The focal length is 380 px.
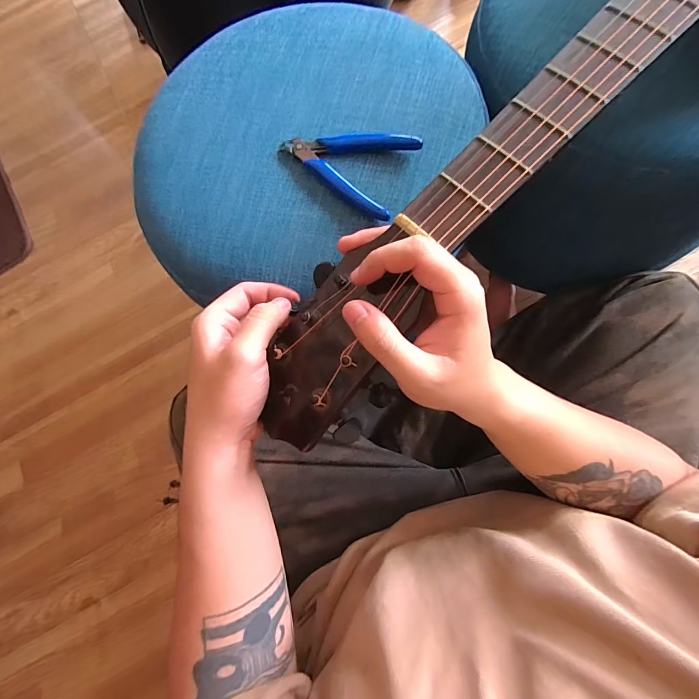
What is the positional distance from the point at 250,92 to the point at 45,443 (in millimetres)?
724

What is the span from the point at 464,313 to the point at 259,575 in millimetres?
257

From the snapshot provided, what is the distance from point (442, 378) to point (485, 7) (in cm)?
40.2

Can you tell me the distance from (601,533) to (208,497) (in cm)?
29.2

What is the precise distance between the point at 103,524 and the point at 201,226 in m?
0.619

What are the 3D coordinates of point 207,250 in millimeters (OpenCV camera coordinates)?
(-125, -87, 334)

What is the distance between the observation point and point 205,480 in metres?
0.259

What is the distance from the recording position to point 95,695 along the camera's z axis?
59.2cm

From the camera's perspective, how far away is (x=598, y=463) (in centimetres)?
30.6

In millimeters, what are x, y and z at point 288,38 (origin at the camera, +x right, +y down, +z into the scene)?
(-61, -306, 373)

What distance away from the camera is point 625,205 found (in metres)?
0.367

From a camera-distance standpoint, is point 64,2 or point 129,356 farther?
point 64,2

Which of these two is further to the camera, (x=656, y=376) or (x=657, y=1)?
(x=656, y=376)

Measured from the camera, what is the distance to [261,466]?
1.466 ft

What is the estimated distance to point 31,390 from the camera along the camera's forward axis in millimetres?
745

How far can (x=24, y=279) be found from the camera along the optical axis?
80.6cm

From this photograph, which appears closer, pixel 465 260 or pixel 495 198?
pixel 495 198

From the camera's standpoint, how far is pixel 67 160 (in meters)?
0.883

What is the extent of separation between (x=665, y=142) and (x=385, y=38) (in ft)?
0.868

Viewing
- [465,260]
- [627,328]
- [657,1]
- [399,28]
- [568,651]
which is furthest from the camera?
[465,260]

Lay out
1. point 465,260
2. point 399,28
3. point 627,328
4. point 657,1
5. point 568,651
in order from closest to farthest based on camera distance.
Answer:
1. point 568,651
2. point 657,1
3. point 399,28
4. point 627,328
5. point 465,260

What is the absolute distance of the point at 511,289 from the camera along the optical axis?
1.945 feet

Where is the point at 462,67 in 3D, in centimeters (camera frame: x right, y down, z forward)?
(10.6, -26.5, 35.6)
